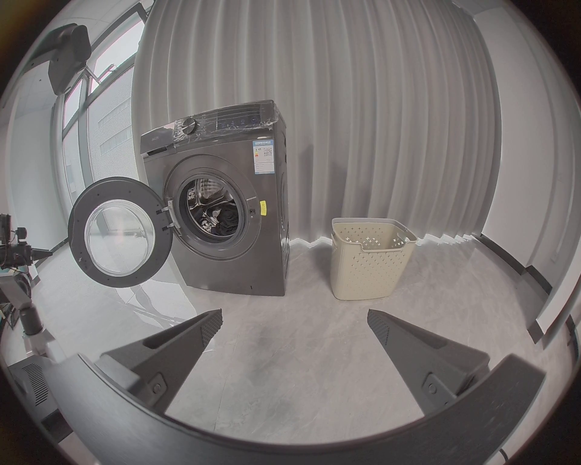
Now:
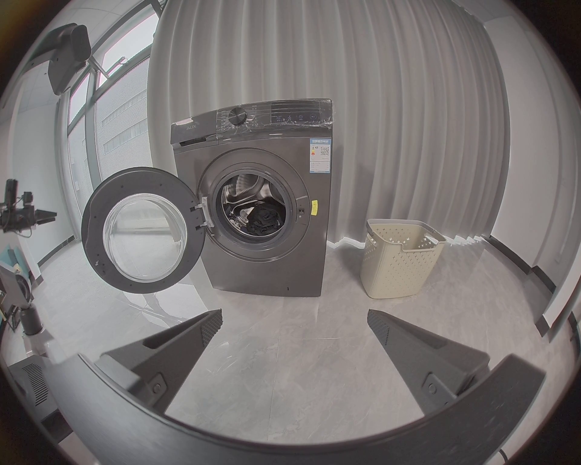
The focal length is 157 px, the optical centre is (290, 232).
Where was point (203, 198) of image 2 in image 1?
[169, 201]
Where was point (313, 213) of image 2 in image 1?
[263, 214]
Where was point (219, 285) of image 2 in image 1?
[192, 283]
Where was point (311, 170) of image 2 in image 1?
[256, 171]
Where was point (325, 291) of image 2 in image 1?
[291, 291]
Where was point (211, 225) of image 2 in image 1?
[178, 226]
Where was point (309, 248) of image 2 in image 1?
[264, 248]
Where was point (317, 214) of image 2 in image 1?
[266, 214]
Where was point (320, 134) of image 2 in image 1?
[263, 136]
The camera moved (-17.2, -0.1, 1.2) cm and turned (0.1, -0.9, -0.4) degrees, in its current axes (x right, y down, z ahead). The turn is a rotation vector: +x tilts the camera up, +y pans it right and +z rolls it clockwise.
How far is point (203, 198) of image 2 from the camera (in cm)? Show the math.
Match in image 1: (169, 201)
Lens distortion: too large to triangulate
Estimated depth: about 56.9 cm
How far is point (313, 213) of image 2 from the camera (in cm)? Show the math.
Match in image 1: (263, 214)
Lens distortion: small
With the camera's turn undone = (263, 214) rotated by (-0.1, 0.9, 0.4) degrees = (266, 214)
Disparity in x = 266 - 313 = -47 px
Pixels from centre = 266 - 290 = -24 px
Depth = (focal length * move right - pixels from centre * move ahead) / disparity = (157 * (-17.2) - (-24) * 1.2) / (-47) = (-2700.4 - (-28.8)) / (-47) = -2671.6 / (-47) = 56.8 cm
